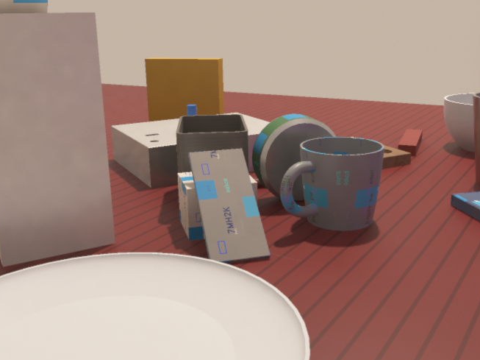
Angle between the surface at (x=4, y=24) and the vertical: 0 deg
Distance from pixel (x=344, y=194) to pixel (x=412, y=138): 0.344 metres
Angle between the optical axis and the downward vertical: 74 deg
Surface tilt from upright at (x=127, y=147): 0 deg
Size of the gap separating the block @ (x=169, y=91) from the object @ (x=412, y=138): 0.295 metres
